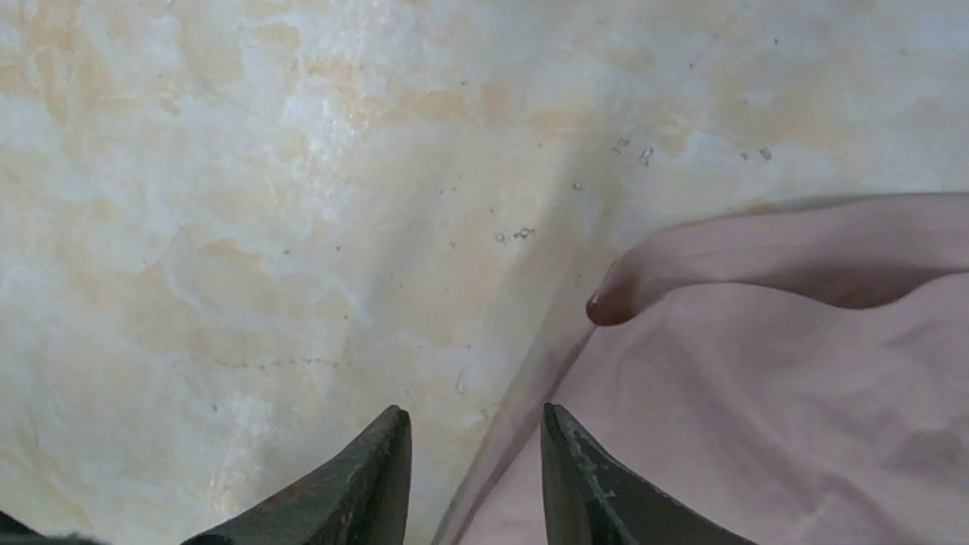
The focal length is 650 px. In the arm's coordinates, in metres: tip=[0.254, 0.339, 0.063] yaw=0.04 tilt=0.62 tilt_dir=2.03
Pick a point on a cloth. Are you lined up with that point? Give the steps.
Cloth: pixel (847, 368)
Spot straight below the gripper: (522, 351)
Gap right in the image: about 0.087 m
Gap up in the image: about 0.005 m, after correcting for the viewing angle (in raw pixels, the point is below the landing spot)
Image right, in the arm's axes = (cos(yaw), sin(yaw)) = (cos(0.04), sin(0.04)) = (0.999, 0.040)
Image up, in the arm's axes = (-sin(yaw), cos(yaw)) = (-0.040, 0.999)
Move = gap right * image right + gap up * image up = 0.087 * (0.999, 0.040) + 0.005 * (-0.040, 0.999) = (0.087, 0.008) m
Goal = tip + move = (0.254, 0.339) + (0.087, 0.008) = (0.341, 0.347) m
Length of the move = sqrt(0.087^2 + 0.008^2) = 0.087 m
Lined up (within 0.02 m)? 0.087 >= 0.02, so no
